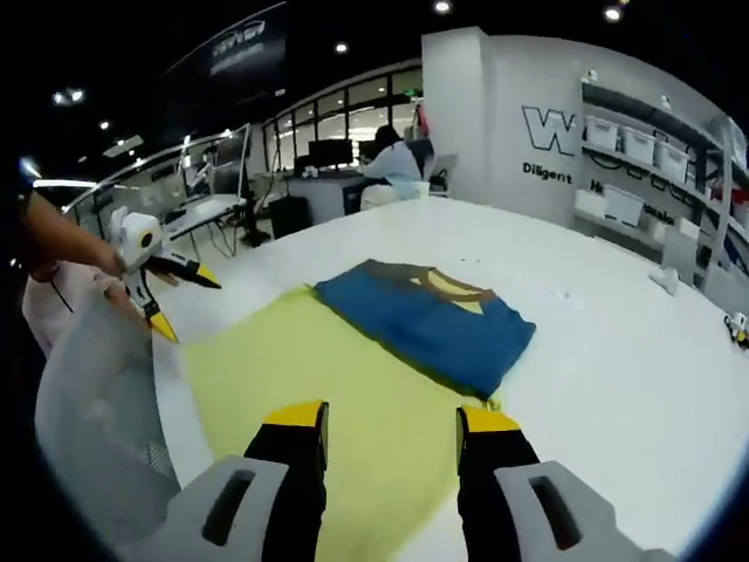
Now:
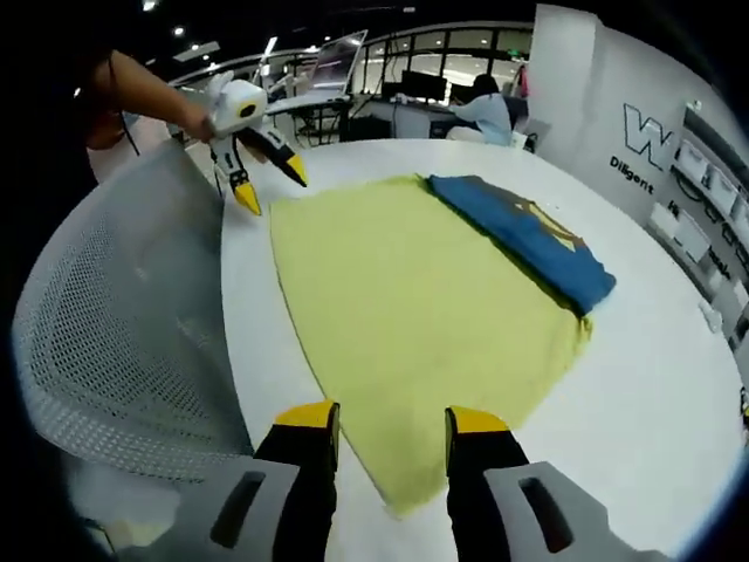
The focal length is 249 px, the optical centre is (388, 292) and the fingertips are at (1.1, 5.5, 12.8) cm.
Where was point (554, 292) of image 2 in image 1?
[452, 383]
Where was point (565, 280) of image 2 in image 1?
[464, 363]
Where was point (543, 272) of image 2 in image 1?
[436, 365]
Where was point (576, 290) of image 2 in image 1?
[477, 371]
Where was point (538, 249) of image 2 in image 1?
[434, 334]
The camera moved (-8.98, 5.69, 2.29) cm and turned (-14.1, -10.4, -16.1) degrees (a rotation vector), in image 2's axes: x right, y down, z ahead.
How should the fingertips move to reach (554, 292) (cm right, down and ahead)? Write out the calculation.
In image 1: (452, 383)
Lens distortion: too large to triangulate
Depth ≈ 23.4 cm
Right of the camera ≈ 18.6 cm
Down from the camera ≈ -0.1 cm
From the fingertips = (right, down, depth) − fingertips = (18.6, -0.1, 23.4) − (1.1, 5.5, 12.8) = (17.5, -5.6, 10.6) cm
Between the fingers? no
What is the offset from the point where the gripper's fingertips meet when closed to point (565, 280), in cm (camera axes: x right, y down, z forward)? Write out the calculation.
In image 1: (464, 363)
Lens distortion: too large to triangulate
Depth ≈ 23.4 cm
Right of the camera ≈ 20.5 cm
Down from the camera ≈ -1.4 cm
From the fingertips = (right, down, depth) − fingertips = (20.5, -1.4, 23.4) − (1.1, 5.5, 12.8) = (19.4, -6.9, 10.6) cm
Between the fingers? no
